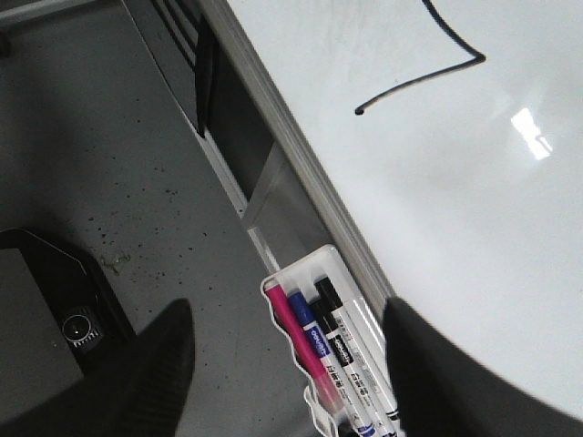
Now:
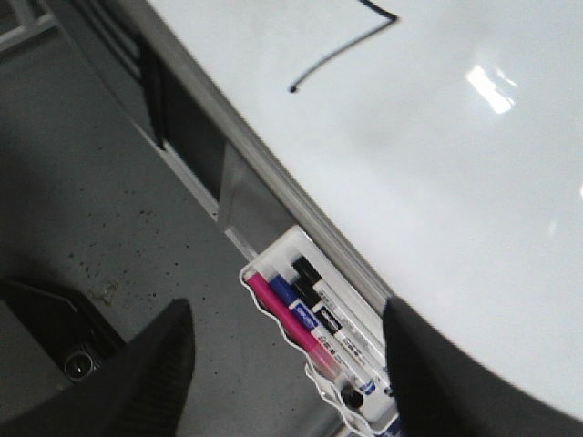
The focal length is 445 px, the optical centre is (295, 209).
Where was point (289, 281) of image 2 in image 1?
[308, 300]
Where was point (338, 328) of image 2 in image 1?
[349, 361]
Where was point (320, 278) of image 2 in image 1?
[340, 304]
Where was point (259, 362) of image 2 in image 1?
[252, 364]
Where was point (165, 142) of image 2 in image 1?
[206, 130]
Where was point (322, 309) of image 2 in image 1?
[337, 338]
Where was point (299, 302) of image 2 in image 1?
[314, 325]
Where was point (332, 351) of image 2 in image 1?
[338, 384]
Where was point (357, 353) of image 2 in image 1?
[363, 392]
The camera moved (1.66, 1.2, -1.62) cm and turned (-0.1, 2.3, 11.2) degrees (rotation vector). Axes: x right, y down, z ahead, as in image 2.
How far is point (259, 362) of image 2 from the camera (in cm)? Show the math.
Match in image 1: (252, 364)
Lens distortion: small
With the camera's turn undone = (252, 364) rotated by (0.1, -2.3, -11.2) degrees = (265, 371)
Parallax in y = 371 - 362 = 9 px, too small to triangulate
Estimated depth ≈ 104.4 cm
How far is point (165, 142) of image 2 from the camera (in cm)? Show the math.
Match in image 1: (206, 130)
Lens distortion: small
With the camera's turn undone = (206, 130) rotated by (0.1, -2.3, -11.2) degrees = (173, 149)
Parallax in x = 173 - 165 = 8 px, too small to triangulate
Estimated depth ≈ 69.2 cm
